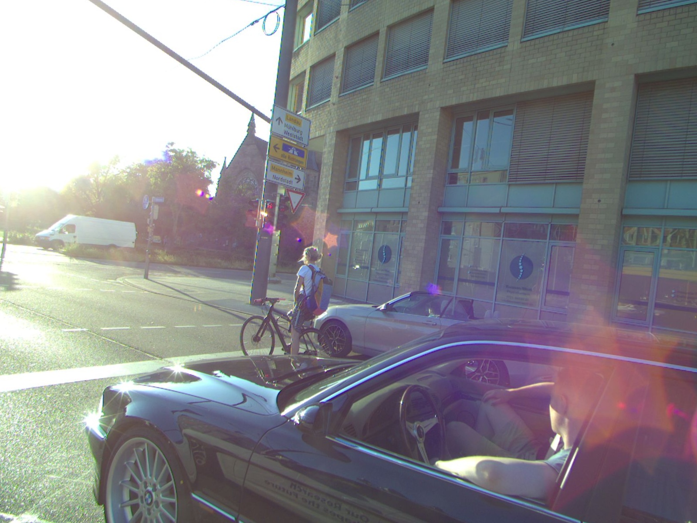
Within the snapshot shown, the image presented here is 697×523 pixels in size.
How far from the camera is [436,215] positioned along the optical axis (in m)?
14.6

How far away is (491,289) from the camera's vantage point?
1331 centimetres

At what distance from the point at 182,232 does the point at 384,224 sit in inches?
2559

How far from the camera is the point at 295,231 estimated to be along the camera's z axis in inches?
2499

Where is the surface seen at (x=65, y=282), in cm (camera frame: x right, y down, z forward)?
(-911, 65, 1411)

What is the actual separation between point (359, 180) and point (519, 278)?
8.17m

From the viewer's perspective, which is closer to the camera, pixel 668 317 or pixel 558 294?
pixel 668 317

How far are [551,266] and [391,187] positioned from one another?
9.25 m

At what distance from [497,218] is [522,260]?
4.97ft

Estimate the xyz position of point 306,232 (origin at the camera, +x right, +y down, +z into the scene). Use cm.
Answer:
(-767, -517, 7921)

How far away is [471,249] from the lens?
14.0 metres

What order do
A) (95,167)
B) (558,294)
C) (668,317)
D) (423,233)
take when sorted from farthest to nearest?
(95,167)
(423,233)
(558,294)
(668,317)

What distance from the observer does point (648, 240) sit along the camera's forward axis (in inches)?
516

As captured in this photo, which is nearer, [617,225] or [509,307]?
[617,225]

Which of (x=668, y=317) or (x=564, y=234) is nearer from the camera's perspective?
(x=668, y=317)

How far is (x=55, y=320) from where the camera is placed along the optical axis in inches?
301

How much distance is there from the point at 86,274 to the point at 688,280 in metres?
20.6

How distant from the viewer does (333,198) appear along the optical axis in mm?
18621

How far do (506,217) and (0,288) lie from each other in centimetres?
1363

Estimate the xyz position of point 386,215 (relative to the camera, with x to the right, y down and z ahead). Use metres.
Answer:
(1.48, -1.71, 16.69)

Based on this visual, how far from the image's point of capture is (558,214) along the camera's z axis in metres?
12.0

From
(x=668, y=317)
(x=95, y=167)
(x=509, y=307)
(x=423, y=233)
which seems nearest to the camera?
(x=668, y=317)

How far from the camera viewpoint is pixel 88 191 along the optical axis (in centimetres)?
8152
